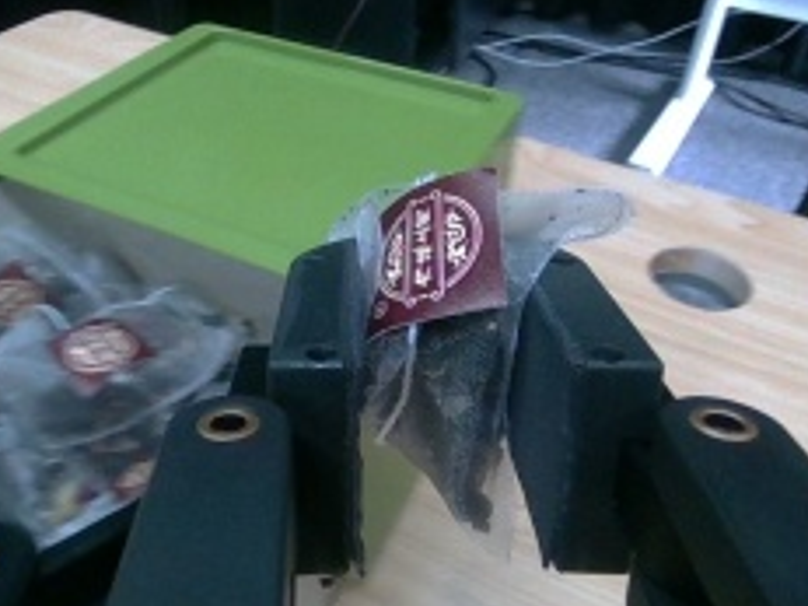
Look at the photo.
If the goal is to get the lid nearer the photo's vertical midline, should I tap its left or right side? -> Left.
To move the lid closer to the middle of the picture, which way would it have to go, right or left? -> Right.
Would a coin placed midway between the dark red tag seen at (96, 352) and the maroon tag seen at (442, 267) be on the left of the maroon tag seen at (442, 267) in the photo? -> Yes.
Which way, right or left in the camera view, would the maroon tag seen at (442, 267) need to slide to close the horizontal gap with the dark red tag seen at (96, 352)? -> Left.
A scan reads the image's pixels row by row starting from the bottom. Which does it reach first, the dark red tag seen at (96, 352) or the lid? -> The dark red tag.
